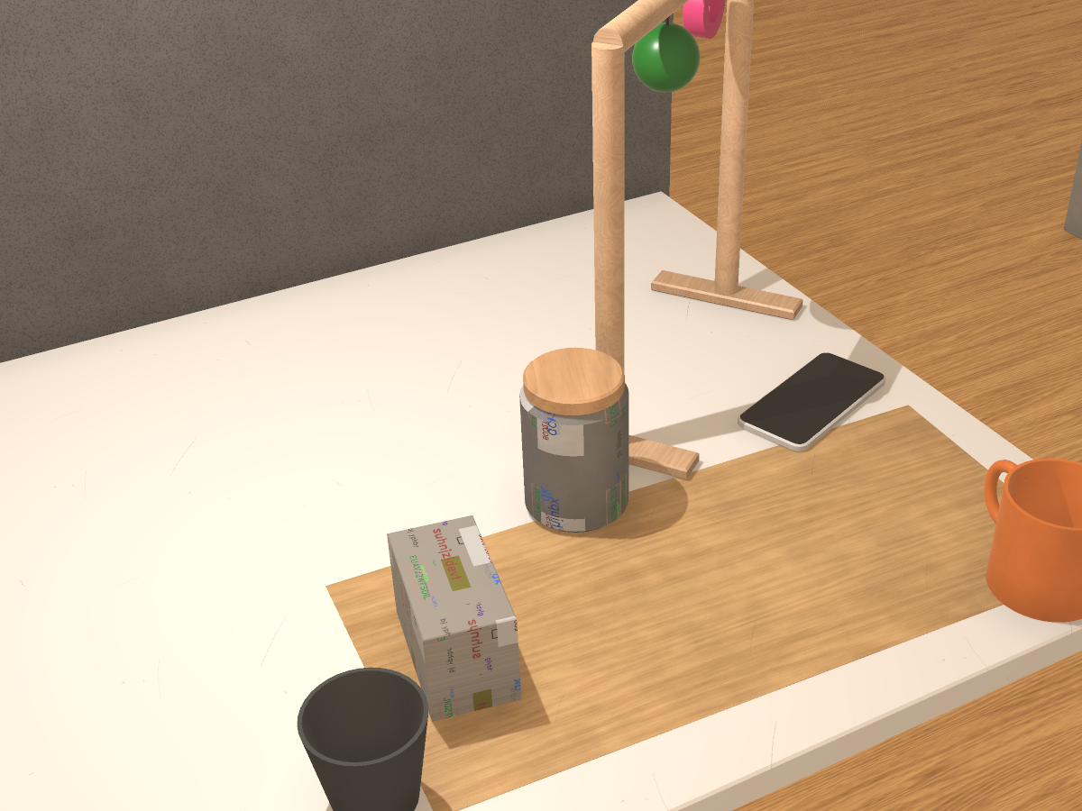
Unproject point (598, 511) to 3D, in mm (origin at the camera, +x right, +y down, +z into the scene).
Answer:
(47, 88, 1124)

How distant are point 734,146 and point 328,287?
47.3 centimetres

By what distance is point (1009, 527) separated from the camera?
102.0 cm

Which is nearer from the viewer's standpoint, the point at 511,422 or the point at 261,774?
the point at 261,774

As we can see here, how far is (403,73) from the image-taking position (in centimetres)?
144.0

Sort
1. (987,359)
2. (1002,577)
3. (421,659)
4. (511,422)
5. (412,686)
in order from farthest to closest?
1. (987,359)
2. (511,422)
3. (1002,577)
4. (421,659)
5. (412,686)

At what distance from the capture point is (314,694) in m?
0.89

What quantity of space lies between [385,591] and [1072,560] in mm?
524

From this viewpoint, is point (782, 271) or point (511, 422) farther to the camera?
point (782, 271)

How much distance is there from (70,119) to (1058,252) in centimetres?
246.1

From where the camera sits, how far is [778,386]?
4.254ft

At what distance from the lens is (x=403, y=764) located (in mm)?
856

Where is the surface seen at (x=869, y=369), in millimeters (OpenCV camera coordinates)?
(318, -34, 1315)

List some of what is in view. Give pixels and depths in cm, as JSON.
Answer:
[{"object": "phone", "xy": [811, 401], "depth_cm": 127.4}, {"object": "box", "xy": [454, 617], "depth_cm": 94.3}]

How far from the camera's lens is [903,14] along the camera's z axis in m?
4.52

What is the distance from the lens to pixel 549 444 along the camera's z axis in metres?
1.09

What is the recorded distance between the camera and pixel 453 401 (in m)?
1.31

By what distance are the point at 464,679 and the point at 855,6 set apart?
411.6 centimetres
